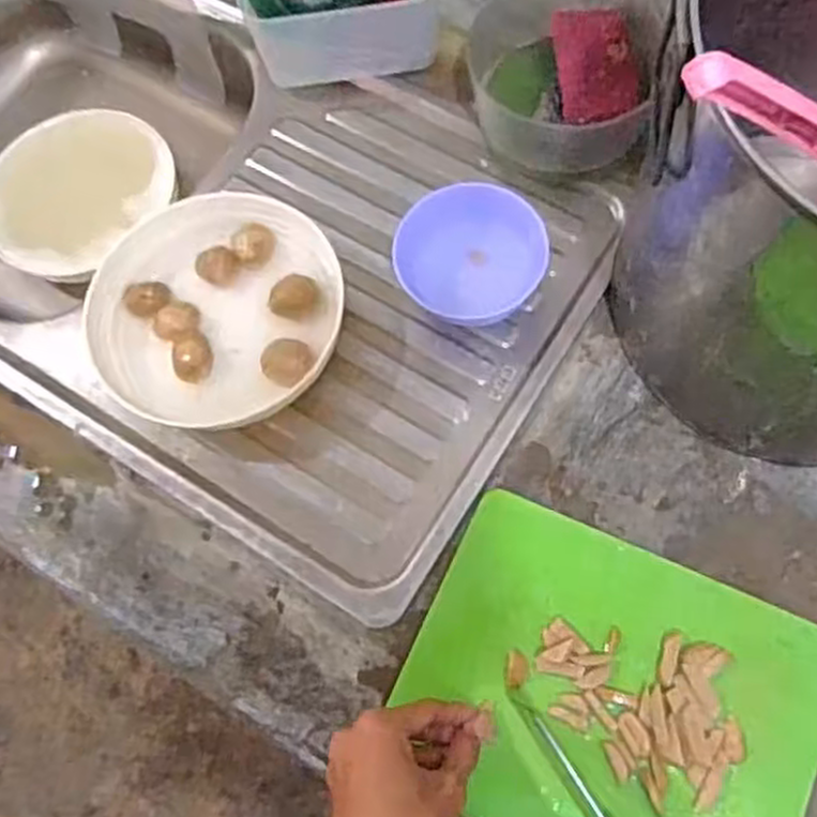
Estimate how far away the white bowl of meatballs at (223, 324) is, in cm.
63.4
